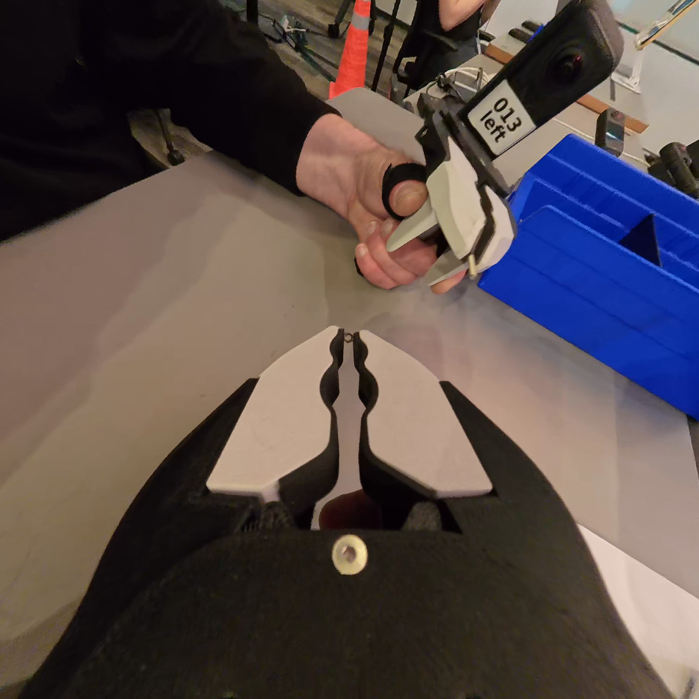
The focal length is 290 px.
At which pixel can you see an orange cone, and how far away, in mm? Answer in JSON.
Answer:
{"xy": [353, 49], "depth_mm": 2021}

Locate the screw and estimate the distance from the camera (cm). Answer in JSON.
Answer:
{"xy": [472, 263], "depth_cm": 14.1}

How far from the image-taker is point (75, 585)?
135mm

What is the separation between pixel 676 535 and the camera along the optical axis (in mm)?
228

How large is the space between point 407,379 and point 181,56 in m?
0.37

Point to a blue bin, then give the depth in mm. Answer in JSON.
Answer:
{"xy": [605, 257], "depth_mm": 234}

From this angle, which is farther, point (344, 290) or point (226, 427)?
point (344, 290)

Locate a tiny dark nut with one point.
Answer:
[348,336]

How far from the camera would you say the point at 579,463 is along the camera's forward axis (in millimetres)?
238

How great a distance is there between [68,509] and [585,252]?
1.251 ft

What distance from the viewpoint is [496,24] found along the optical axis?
3.28 metres

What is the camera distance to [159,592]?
1.79 inches

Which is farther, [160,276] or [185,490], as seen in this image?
[160,276]

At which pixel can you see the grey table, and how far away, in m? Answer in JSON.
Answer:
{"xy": [189, 302], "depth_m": 0.224}

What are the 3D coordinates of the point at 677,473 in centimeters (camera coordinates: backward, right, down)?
(-25.9, 28.9, 10.9)

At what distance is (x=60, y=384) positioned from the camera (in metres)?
0.17

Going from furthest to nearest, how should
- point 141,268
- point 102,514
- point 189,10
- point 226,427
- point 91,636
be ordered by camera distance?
point 189,10 > point 141,268 > point 102,514 > point 226,427 > point 91,636

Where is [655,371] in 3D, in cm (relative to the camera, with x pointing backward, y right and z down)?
(-28.3, 29.5, 2.2)

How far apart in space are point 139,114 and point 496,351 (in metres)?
2.21

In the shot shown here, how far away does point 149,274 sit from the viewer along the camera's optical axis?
228mm

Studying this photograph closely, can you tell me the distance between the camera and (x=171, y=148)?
1.47 m

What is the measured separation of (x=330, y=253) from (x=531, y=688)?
0.952 feet
